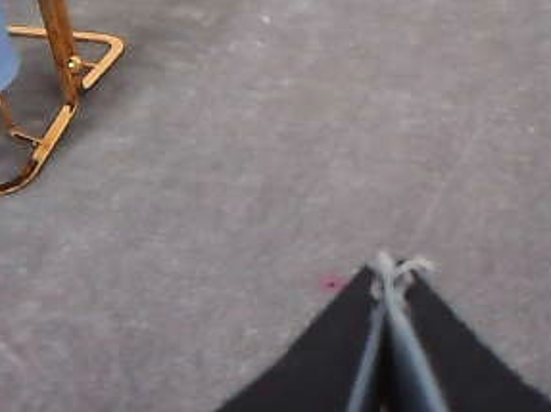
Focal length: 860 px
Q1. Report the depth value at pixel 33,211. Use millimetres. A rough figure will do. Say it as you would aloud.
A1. Three hundred forty millimetres.

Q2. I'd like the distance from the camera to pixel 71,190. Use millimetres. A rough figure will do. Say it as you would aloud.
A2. Three hundred forty-eight millimetres.

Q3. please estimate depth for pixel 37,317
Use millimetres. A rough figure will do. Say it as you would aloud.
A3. Two hundred ninety-eight millimetres.

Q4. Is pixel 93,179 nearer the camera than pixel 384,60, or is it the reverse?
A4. Pixel 93,179.

